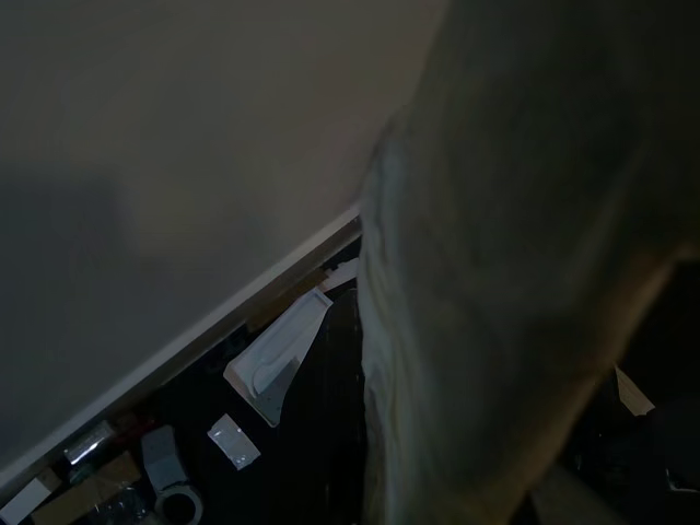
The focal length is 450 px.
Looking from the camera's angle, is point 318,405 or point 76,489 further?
point 76,489

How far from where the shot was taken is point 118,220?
0.967ft

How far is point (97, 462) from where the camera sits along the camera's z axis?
21.42 inches

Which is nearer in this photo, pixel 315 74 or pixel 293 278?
pixel 315 74

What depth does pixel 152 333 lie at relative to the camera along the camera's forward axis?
0.484 metres

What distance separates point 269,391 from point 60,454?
257mm

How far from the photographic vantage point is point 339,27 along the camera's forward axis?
0.965 ft

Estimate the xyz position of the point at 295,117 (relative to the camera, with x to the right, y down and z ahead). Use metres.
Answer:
(-0.049, -0.110, 0.340)

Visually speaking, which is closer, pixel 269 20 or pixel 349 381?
pixel 349 381

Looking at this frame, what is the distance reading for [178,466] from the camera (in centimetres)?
55.6

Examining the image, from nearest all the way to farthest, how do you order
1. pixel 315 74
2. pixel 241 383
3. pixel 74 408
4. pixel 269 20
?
1. pixel 269 20
2. pixel 315 74
3. pixel 74 408
4. pixel 241 383

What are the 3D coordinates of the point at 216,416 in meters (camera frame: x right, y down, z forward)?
(-0.194, 0.211, 0.594)

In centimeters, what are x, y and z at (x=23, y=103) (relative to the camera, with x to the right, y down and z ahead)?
(-15.3, -7.1, 19.8)

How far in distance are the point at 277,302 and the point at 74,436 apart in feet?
0.954

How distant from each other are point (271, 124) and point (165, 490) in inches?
19.05

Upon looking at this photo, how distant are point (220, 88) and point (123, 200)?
0.098 metres

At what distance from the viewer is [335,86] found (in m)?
0.343

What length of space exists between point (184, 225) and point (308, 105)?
5.39 inches

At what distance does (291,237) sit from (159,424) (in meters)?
0.310

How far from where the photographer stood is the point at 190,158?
0.295 m

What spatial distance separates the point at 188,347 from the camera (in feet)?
1.823

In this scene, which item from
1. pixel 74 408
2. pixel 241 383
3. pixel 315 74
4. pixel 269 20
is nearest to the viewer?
pixel 269 20

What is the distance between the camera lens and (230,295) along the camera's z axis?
0.554 m
